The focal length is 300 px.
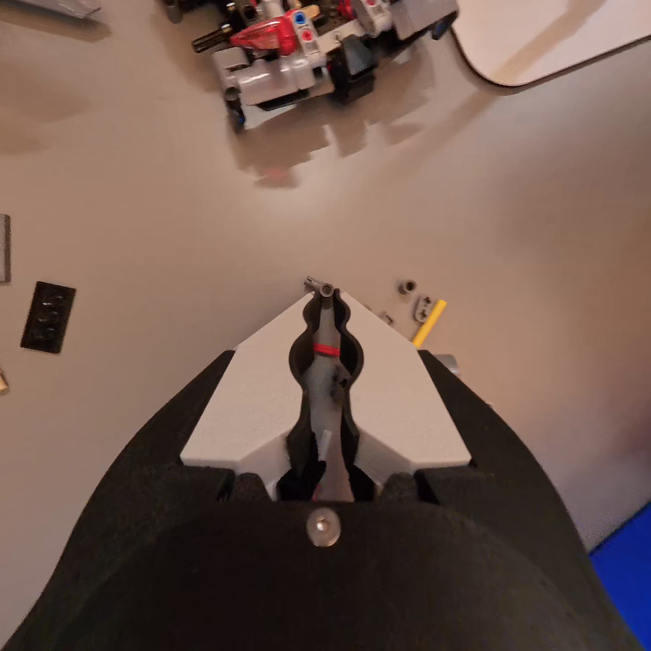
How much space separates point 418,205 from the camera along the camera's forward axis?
16.3 cm

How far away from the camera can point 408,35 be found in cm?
13.1

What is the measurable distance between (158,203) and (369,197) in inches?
4.30

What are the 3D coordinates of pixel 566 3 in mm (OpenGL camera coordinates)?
(141, 188, -169)

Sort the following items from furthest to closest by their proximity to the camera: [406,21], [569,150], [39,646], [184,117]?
[569,150] > [184,117] > [406,21] > [39,646]

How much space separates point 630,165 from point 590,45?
0.073 meters

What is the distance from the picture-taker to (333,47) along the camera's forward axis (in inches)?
5.33

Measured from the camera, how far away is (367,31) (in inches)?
5.26

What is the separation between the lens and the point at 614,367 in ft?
0.566

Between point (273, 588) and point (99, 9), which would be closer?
point (273, 588)

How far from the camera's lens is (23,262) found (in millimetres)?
143

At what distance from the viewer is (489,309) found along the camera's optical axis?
16.6cm

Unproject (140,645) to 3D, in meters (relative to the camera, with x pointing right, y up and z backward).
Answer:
(-0.024, -0.041, -0.039)

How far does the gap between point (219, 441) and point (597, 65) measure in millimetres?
283

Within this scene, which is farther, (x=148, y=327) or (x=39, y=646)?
(x=148, y=327)

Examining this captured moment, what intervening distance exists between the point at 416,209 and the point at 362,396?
0.412 feet

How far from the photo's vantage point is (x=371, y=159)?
0.161 metres

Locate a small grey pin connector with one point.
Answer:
(323, 289)
